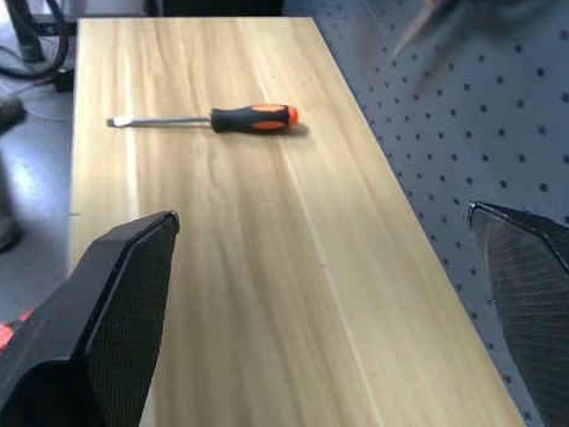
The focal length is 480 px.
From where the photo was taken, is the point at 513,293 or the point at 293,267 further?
the point at 293,267

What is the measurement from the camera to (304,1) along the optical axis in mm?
659

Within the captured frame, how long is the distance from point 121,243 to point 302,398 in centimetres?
28.1

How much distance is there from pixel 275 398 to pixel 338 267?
11.7 centimetres

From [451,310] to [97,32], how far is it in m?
0.50

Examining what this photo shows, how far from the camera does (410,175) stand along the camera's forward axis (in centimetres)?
44.1

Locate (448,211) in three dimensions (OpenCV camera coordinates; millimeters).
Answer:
(132, -2, 388)

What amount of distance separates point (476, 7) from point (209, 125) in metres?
0.28

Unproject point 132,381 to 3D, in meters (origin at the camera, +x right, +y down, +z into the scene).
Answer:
(-0.024, 0.026, 0.077)

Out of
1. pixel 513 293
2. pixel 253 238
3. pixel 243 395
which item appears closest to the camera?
pixel 513 293

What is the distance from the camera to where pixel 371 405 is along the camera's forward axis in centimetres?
33.5

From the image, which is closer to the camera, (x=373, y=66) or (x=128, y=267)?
(x=128, y=267)

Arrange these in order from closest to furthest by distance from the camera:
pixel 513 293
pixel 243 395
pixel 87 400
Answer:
1. pixel 87 400
2. pixel 513 293
3. pixel 243 395

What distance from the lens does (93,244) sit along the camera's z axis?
0.08 meters

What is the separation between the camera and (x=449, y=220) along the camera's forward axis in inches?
15.26

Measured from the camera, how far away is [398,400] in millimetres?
339

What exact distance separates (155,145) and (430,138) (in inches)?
10.01

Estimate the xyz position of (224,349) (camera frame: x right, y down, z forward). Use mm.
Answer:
(-43, 96, 347)

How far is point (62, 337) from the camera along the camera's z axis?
63 mm

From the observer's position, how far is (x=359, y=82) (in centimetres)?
52.5

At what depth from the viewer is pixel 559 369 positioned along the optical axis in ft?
0.24

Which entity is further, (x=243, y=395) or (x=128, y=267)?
(x=243, y=395)

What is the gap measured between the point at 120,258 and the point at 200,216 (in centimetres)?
34.1
